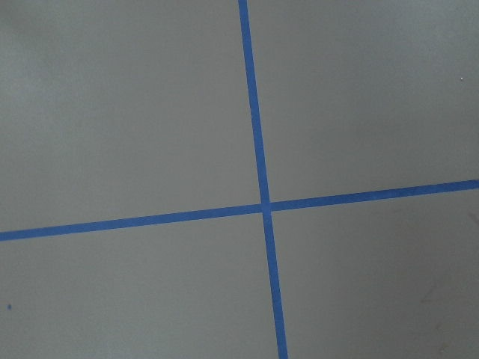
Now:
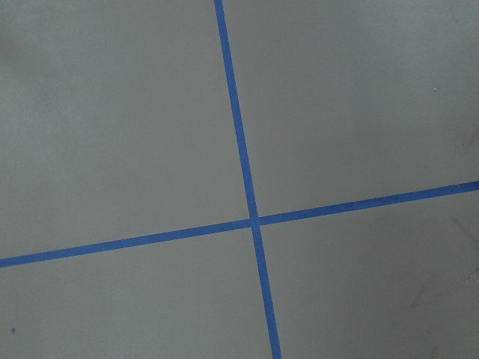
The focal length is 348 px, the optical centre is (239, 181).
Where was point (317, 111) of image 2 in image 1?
[338, 95]
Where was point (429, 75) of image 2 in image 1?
[458, 64]
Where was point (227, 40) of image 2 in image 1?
[247, 13]
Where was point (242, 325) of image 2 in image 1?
[248, 312]
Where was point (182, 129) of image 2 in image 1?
[194, 106]
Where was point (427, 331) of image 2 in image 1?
[436, 327]
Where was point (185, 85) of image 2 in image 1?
[199, 59]
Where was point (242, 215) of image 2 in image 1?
[254, 200]
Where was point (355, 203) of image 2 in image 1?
[371, 193]
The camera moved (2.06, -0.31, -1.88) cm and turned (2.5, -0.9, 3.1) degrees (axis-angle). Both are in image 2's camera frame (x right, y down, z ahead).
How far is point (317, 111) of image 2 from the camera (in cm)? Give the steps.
Match in image 1: (338, 95)
Lens distortion: small
With the camera's turn undone = (338, 95) rotated by (-2.5, 0.9, -3.1) degrees = (339, 105)
Parallax in x = 339 - 317 = 22 px
Pixels from centre = 339 - 239 = 100 px
Depth = (focal length · move right - pixels from centre · move ahead) / parallax = (348 · 2.06 - 100 · (-1.88)) / 22 = (716.88 - (-188)) / 22 = 904.88 / 22 = 41.1 cm
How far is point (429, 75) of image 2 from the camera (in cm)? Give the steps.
Match in image 1: (458, 64)
Lens distortion: small
With the camera's turn undone = (458, 64) rotated by (-2.5, 0.9, -3.1) degrees = (456, 68)
Parallax in x = 456 - 429 = 27 px
Pixels from centre = 456 - 239 = 217 px
Depth = (focal length · move right - pixels from centre · move ahead) / parallax = (348 · 2.06 - 217 · (-1.88)) / 27 = (716.88 - (-407.96)) / 27 = 1124.84 / 27 = 41.7 cm
